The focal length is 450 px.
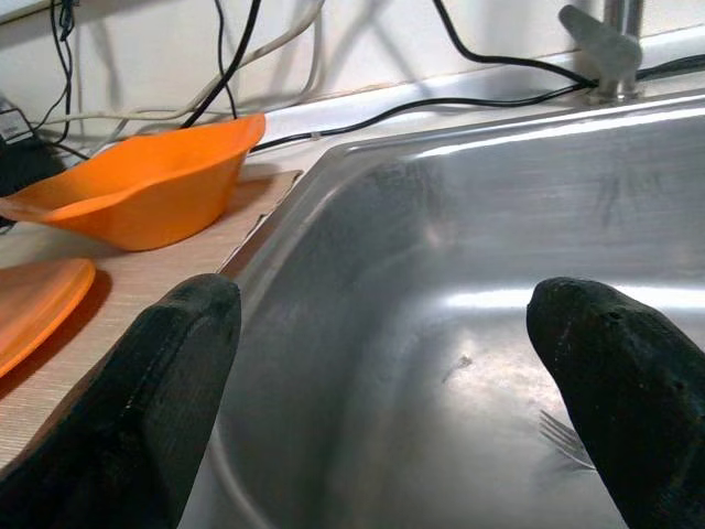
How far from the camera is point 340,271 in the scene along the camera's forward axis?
13.83 inches

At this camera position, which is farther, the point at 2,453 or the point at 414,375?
the point at 414,375

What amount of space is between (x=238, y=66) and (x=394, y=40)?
0.542 ft

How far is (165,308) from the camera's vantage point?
7.5cm

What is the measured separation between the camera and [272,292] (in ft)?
0.860

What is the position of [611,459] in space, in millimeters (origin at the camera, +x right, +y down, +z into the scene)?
(44, 34, 75)

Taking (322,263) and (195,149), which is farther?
(195,149)

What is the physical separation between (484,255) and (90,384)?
0.414 metres

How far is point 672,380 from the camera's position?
6.2 cm

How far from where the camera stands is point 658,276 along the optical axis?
405mm

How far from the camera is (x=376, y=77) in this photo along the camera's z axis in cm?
49.0

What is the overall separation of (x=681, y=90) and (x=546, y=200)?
140 mm

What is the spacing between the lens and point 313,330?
30.6 centimetres

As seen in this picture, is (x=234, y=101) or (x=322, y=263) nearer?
(x=322, y=263)

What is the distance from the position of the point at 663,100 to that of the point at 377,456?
0.366 meters

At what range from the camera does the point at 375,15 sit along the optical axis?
45.7 cm

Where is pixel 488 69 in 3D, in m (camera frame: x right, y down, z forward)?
(0.139, -0.195, 0.452)
